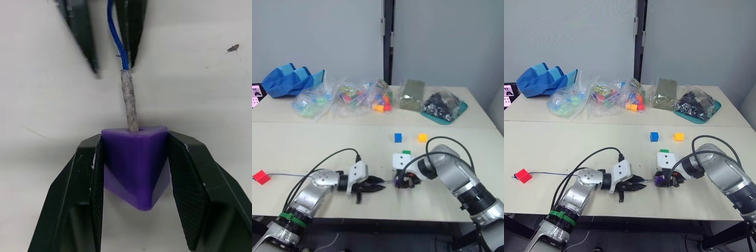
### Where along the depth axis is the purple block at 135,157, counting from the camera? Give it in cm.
approximately 8.0 cm

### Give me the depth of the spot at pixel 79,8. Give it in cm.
approximately 9.2 cm

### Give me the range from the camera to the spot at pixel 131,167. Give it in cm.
approximately 8.2 cm

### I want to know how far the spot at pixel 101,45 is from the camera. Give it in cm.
approximately 10.8 cm

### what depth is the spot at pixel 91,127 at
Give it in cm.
approximately 10.5 cm

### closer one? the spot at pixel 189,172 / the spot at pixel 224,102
the spot at pixel 189,172

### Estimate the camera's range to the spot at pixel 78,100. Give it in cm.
approximately 10.6 cm

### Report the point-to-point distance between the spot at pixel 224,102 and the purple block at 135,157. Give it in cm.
approximately 6.4 cm

